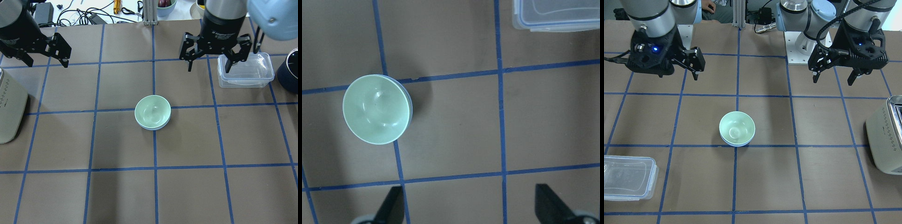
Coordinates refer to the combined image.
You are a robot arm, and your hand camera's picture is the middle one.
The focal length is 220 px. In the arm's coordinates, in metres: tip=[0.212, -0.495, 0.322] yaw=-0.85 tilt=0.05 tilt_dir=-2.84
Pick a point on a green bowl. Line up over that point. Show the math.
Green bowl: at (377, 109)
Spot straight below the gripper: (460, 115)
Error right in the image ≈ -0.182 m
Error up in the image ≈ 0.017 m
Image right, in the arm's axes = (cos(yaw), sin(yaw)) = (cos(-0.85), sin(-0.85)) = (0.660, -0.751)
Image up, in the arm's axes = (-sin(yaw), cos(yaw)) = (0.751, 0.660)
Move = error right × image right + error up × image up = -0.182 × (0.660, -0.751) + 0.017 × (0.751, 0.660) = (-0.107, 0.148) m
Target = tip + move = (0.212, -0.495) + (-0.107, 0.148) = (0.105, -0.347) m
Length of the move = √((-0.107)² + 0.148²) = 0.183 m
Lined up to begin with (within 0.02 m)? 0.183 ≥ 0.02, so no
